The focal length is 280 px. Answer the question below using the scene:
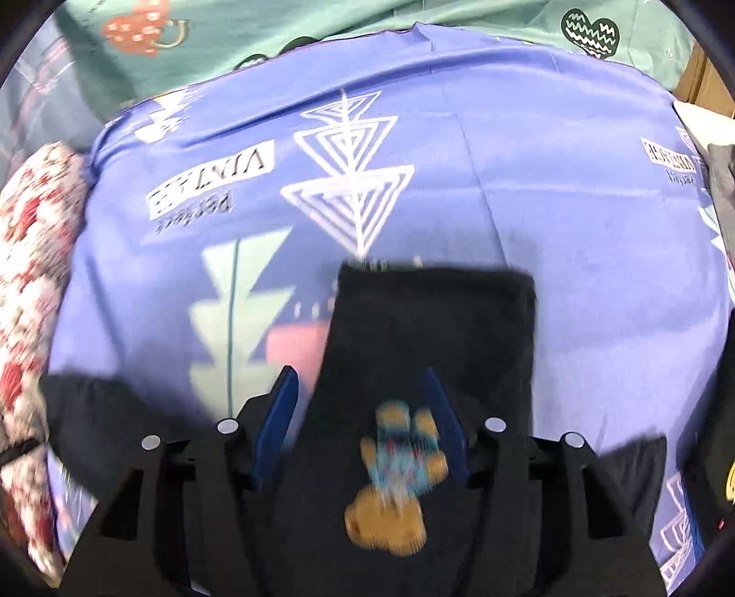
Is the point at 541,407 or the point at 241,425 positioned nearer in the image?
the point at 241,425

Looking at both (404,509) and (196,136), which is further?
(196,136)

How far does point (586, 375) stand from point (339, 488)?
172 mm

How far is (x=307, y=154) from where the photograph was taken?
222 millimetres

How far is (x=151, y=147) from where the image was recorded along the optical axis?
0.28 meters

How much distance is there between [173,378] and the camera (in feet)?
0.64

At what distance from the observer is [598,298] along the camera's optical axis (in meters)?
0.15

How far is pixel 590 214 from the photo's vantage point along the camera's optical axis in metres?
0.17

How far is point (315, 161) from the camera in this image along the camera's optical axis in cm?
22.0

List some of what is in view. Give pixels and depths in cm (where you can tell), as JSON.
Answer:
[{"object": "blue sheet", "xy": [574, 229], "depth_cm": 17.4}, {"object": "pants", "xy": [436, 321], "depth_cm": 16.5}, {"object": "green printed sheet", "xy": [321, 24]}]

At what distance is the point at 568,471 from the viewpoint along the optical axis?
51mm

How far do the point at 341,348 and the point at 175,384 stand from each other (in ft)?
0.50

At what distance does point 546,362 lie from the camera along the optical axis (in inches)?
5.97

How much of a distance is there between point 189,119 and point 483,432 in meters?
0.47

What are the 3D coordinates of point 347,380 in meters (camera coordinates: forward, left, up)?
(0.162, 0.010, -0.047)

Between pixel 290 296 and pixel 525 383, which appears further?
pixel 290 296

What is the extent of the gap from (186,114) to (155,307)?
30.6 centimetres

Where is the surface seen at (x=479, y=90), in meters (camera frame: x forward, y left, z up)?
(0.212, -0.118, 0.217)
